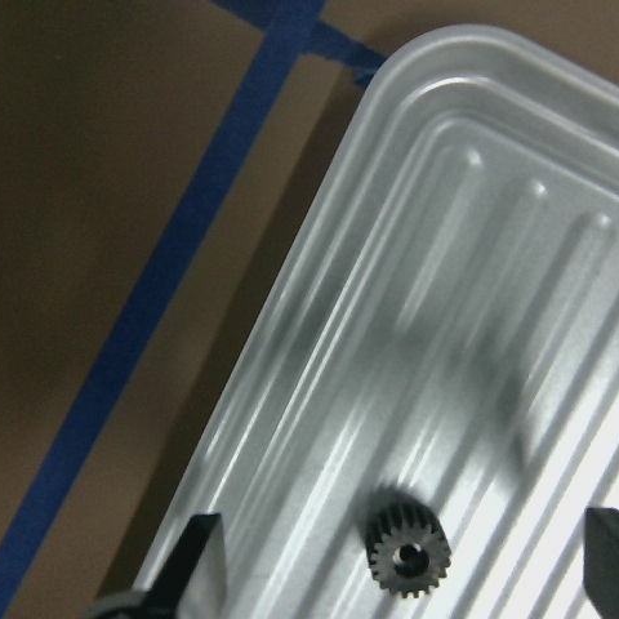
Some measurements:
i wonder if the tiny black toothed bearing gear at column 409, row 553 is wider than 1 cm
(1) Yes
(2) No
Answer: 1
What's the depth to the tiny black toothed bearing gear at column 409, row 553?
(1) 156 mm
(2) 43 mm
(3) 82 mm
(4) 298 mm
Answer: 1
